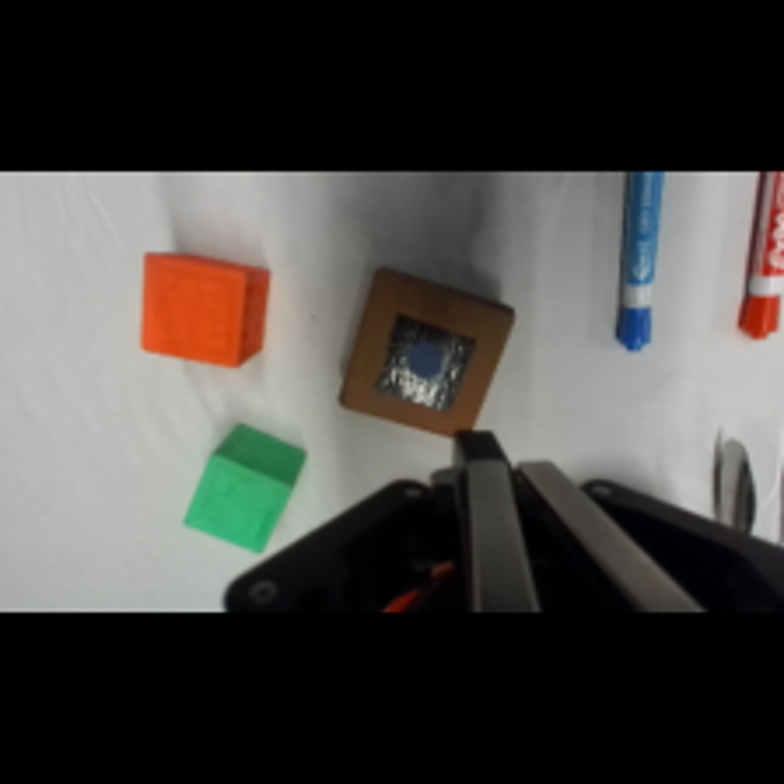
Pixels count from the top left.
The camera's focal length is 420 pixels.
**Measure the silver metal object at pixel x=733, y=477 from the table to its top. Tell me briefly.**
It's 16 mm tall.

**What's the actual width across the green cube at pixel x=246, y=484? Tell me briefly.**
Just about 51 mm.

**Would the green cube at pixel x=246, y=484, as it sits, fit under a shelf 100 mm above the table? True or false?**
true

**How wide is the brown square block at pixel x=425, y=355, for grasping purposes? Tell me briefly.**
Maybe 88 mm.

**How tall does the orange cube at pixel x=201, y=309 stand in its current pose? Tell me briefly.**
I'd say 52 mm.

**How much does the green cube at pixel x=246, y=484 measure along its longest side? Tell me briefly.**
About 74 mm.

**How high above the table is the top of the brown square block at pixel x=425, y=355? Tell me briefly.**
Its top is 38 mm up.

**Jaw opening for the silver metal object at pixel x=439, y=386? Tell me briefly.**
Somewhere near 49 mm.

